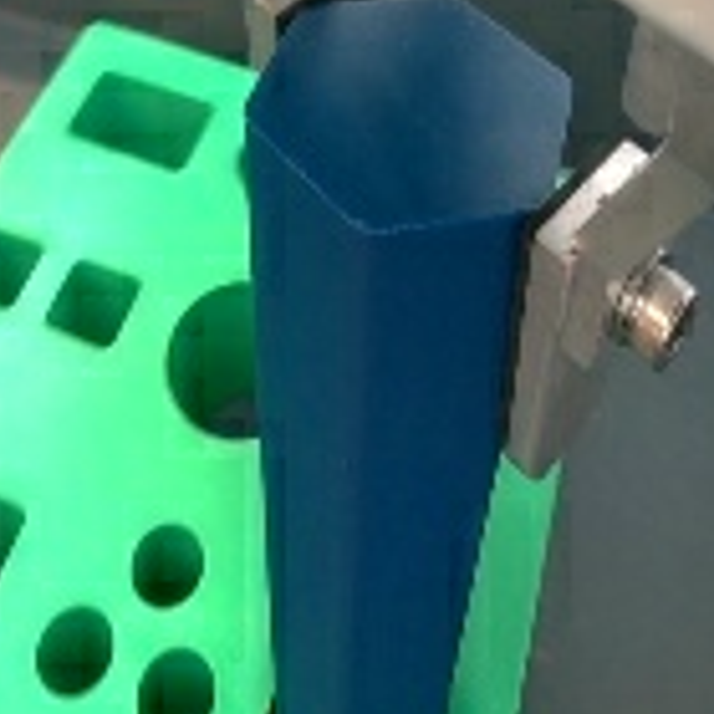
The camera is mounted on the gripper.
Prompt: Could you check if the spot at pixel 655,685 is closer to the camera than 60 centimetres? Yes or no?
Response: Yes.

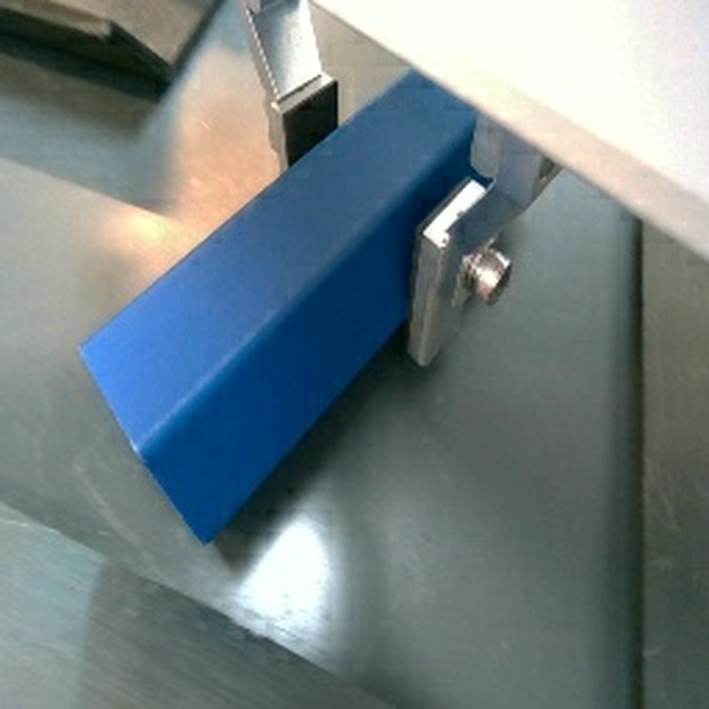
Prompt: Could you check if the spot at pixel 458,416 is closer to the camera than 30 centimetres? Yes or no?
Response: Yes.

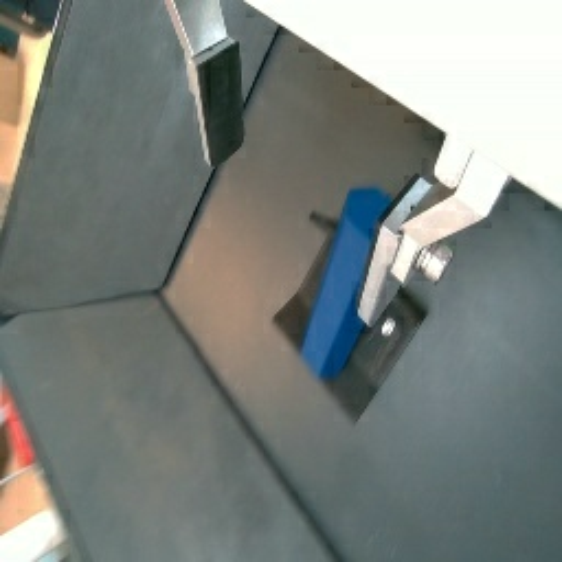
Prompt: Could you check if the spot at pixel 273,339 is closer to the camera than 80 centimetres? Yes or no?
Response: Yes.

